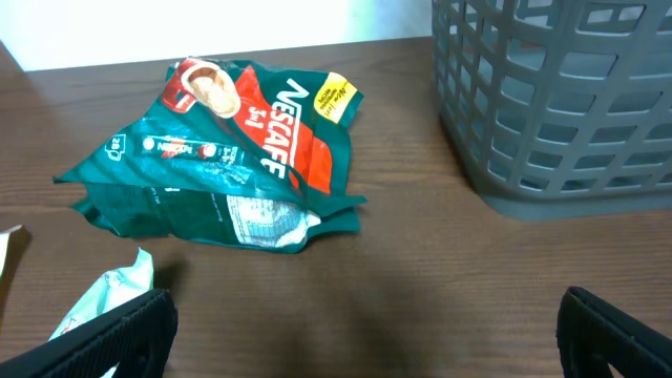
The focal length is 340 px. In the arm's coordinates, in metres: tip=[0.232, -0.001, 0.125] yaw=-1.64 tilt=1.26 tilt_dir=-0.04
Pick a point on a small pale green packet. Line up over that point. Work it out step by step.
Small pale green packet: pixel (100, 299)
Where the gripper would land: below the image
Gap right in the image ≈ -0.150 m
Gap up in the image ≈ 0.054 m
Image right, in the arm's axes = (cos(yaw), sin(yaw)) = (cos(-1.64), sin(-1.64)) = (-0.069, -0.998)
Image up, in the arm's axes = (-sin(yaw), cos(yaw)) = (0.998, -0.069)
Move = gap right * image right + gap up * image up = -0.150 * (-0.069, -0.998) + 0.054 * (0.998, -0.069) = (0.064, 0.146) m
Target = tip + move = (0.232, -0.001) + (0.064, 0.146) = (0.296, 0.145) m
Length of the move = sqrt(0.064^2 + 0.146^2) = 0.159 m
Lined up before the move (within 0.02 m)? 0.159 >= 0.02, so no
